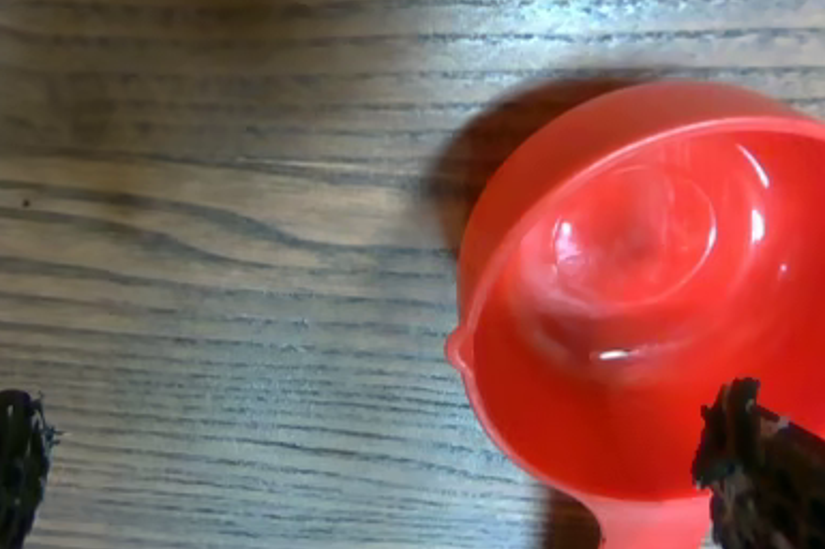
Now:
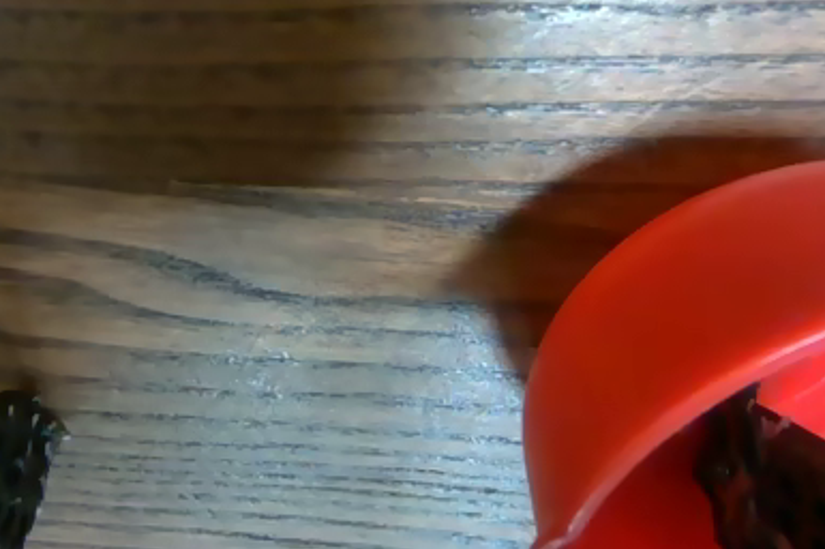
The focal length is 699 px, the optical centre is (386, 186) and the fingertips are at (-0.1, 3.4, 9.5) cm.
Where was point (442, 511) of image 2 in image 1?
[431, 424]
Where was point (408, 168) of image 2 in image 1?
[403, 148]
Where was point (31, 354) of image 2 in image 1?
[128, 290]
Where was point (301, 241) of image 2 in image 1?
[327, 202]
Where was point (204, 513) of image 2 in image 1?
[248, 424]
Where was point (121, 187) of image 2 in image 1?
[202, 162]
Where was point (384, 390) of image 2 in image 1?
[386, 320]
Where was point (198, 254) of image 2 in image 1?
[253, 212]
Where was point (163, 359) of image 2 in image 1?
[224, 294]
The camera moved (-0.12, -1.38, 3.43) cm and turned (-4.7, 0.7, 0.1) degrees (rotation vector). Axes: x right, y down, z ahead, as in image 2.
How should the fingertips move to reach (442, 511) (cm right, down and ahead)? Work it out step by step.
In image 1: (431, 424)
Lens distortion: small
Corrected for the turn = (431, 424) rotated by (4.7, -0.7, -0.1) degrees = (422, 361)
Shift in y = 361 - 511 = -150 px
Pixels from centre = 361 - 186 = 175 px
Depth = (focal length * move down - pixels from centre * move ahead) / shift = (699 * (-1.38) - 175 * 3.43) / (-150) = (-964.62 - 600.25) / (-150) = -1564.87 / (-150) = 10.4 cm
Right of the camera = (x - centre x) * depth / focal length = (442 - 386) * 10.4 / 699 = 0.8 cm
Down from the camera = (y - centre y) * depth / focal length = (511 - 186) * 10.4 / 699 = 4.8 cm
From the fingertips = (right, down, depth) - fingertips = (0.8, 4.8, 10.4) - (-0.1, 3.4, 9.5) = (0.9, 1.4, 0.9) cm
Would the fingertips close on that exact spot? maybe
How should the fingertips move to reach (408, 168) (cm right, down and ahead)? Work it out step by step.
In image 1: (403, 148)
Lens distortion: small
Corrected for the turn = (403, 148) rotated by (4.7, -0.7, -0.1) degrees = (394, 90)
Shift in y = 90 - 168 = -78 px
Pixels from centre = 90 - 186 = -96 px
Depth = (focal length * move down - pixels from centre * move ahead) / shift = (699 * (-1.38) - (-96) * 3.43) / (-78) = (-964.62 - (-329.28)) / (-78) = -635.34 / (-78) = 8.1 cm
Right of the camera = (x - centre x) * depth / focal length = (408 - 386) * 8.1 / 699 = 0.3 cm
Down from the camera = (y - centre y) * depth / focal length = (168 - 186) * 8.1 / 699 = -0.2 cm
From the fingertips = (right, down, depth) - fingertips = (0.3, -0.2, 8.1) - (-0.1, 3.4, 9.5) = (0.4, -3.6, -1.4) cm
Would the fingertips close on that exact spot? no
